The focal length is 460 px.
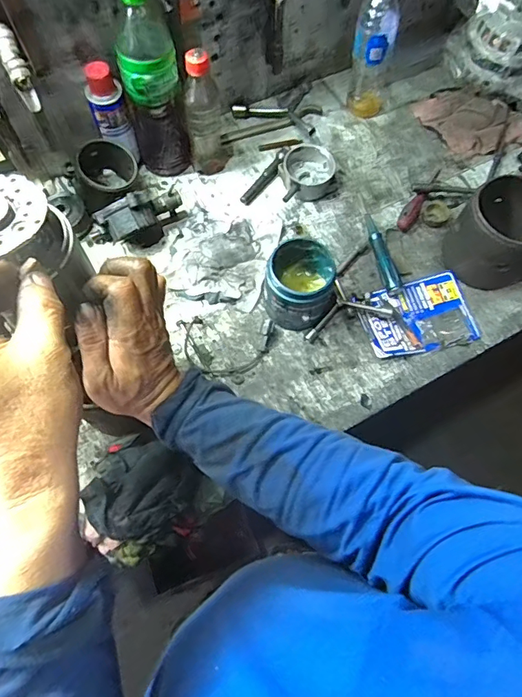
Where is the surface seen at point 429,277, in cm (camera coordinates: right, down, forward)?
(26.2, -11.0, 71.2)

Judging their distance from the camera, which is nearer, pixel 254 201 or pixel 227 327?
pixel 227 327

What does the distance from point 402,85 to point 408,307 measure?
45.3 cm

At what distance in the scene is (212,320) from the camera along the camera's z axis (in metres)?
0.665

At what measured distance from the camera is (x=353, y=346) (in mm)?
661

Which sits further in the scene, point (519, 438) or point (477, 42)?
point (519, 438)

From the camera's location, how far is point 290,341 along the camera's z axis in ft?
2.166

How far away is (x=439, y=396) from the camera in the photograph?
1.576 m

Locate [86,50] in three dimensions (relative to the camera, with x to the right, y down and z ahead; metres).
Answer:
(-0.232, -0.396, 0.609)

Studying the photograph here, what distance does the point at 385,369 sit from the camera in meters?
0.647

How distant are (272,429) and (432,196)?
1.771 ft

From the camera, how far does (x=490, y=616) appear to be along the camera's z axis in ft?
0.811

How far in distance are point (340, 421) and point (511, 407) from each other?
117.6 centimetres

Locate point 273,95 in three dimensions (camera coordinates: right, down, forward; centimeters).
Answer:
(2.3, -46.1, 83.3)

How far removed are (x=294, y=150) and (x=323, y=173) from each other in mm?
61

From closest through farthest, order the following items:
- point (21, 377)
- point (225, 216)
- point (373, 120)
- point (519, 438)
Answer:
point (21, 377), point (225, 216), point (373, 120), point (519, 438)

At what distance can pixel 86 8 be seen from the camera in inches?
22.29

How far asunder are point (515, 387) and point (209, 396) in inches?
56.68

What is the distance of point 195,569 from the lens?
44.88 inches

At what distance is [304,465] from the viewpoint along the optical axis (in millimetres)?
394

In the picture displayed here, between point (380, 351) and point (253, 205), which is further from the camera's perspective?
point (253, 205)

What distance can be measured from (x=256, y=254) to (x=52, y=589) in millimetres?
540

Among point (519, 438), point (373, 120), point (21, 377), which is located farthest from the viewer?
point (519, 438)
